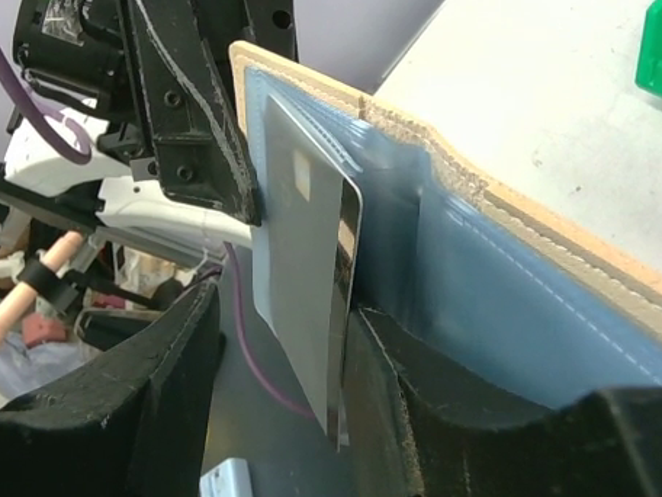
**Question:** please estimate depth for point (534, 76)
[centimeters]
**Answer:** Its depth is about 60.2 cm.

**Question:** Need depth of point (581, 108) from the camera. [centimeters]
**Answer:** It's about 55.1 cm away.

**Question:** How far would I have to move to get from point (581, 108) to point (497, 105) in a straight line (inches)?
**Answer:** 3.8 in

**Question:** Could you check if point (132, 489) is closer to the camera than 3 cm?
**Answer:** no

